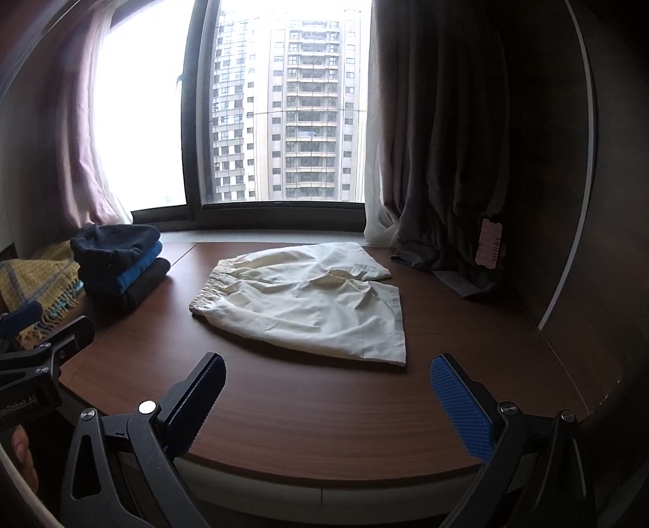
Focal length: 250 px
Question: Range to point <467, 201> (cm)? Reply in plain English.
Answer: Relative to the camera, point <467, 201> sits at a depth of 47.1 centimeters.

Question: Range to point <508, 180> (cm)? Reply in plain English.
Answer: Relative to the camera, point <508, 180> sits at a depth of 44.9 centimeters.

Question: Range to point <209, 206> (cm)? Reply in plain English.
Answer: Relative to the camera, point <209, 206> sits at a depth of 83.4 centimeters.

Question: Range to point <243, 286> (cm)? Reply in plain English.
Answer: Relative to the camera, point <243, 286> sits at a depth of 52.0 centimeters.

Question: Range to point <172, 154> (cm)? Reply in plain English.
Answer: Relative to the camera, point <172, 154> sits at a depth of 77.4 centimeters.

